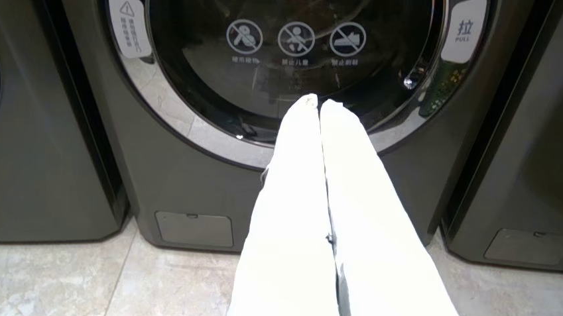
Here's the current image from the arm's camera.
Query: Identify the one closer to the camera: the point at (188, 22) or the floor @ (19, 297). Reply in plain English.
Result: The point at (188, 22) is nearer.
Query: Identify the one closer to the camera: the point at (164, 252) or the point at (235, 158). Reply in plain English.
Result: The point at (235, 158) is nearer.
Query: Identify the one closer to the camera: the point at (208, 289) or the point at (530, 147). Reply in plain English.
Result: The point at (530, 147) is nearer.
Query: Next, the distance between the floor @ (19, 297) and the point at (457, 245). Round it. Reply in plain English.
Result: The distance is about 97 centimeters.
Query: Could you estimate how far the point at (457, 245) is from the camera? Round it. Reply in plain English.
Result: Its depth is about 99 centimeters.
